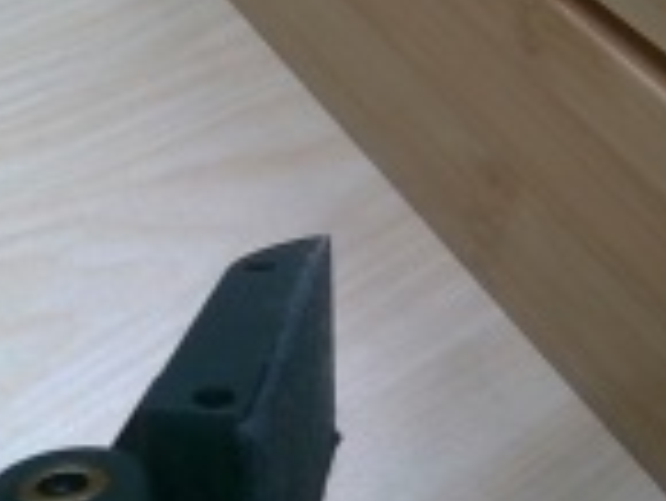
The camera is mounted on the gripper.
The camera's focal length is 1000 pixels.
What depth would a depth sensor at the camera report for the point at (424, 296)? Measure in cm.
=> approximately 20.0 cm
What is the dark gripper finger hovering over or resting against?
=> The dark gripper finger is in front of a pale, wood-grained surface.
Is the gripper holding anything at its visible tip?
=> No, nothing is held at the visible tip.
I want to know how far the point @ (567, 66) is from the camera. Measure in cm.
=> approximately 14.4 cm
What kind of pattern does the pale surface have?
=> Streaky wood grain
